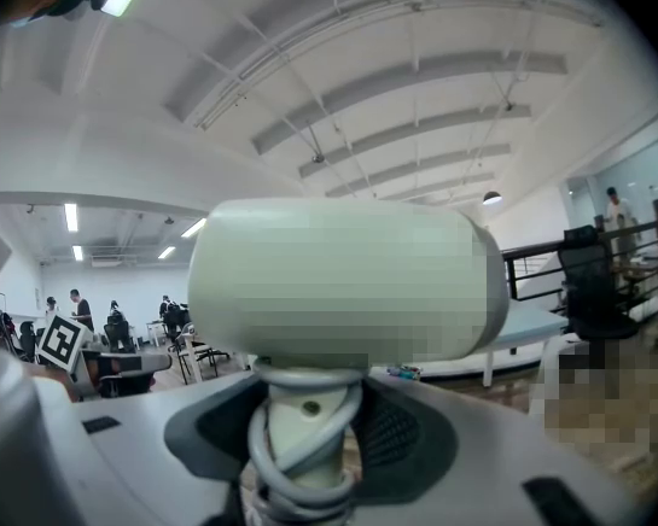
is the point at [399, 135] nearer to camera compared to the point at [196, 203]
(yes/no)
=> No
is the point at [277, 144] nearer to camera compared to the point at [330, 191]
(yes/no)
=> Yes
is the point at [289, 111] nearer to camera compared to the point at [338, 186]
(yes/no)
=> Yes
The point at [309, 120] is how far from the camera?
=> 2.57 meters
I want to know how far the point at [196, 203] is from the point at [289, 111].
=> 2.03 meters
